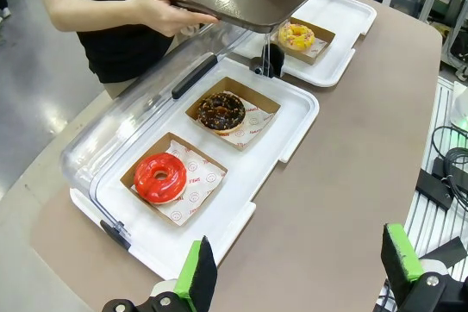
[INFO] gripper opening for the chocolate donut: 10 cm
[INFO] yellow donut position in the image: <296, 36>
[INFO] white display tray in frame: yes
